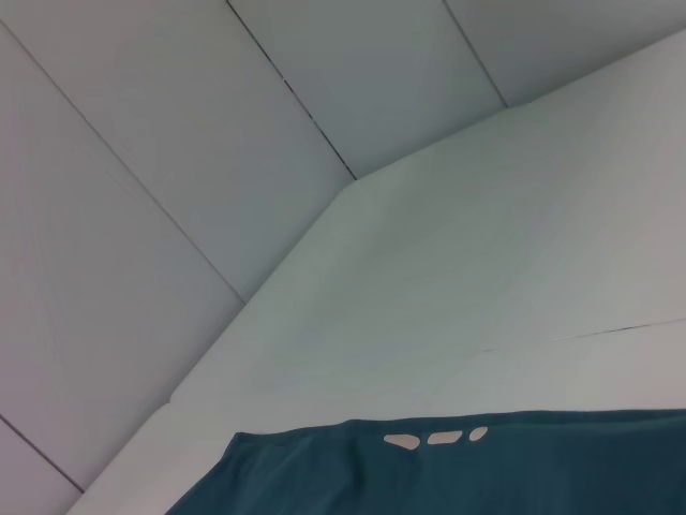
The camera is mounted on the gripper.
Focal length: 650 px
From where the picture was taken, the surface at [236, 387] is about 86.3 cm away.
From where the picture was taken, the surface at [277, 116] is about 127.2 cm away.
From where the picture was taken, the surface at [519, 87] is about 103.9 cm away.
